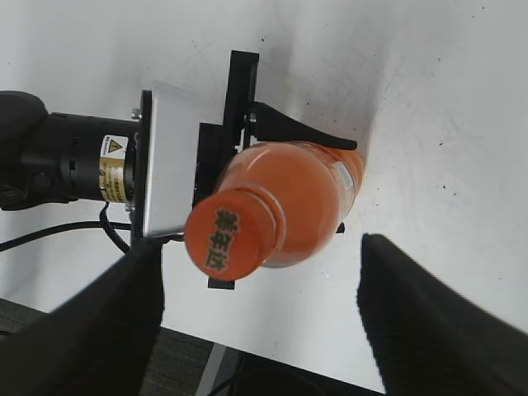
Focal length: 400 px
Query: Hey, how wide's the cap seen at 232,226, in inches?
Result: about 1.2in
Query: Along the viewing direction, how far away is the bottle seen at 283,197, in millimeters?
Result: about 159mm
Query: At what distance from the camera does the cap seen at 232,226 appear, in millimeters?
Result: about 132mm
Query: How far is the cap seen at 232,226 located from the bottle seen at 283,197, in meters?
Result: about 0.034m
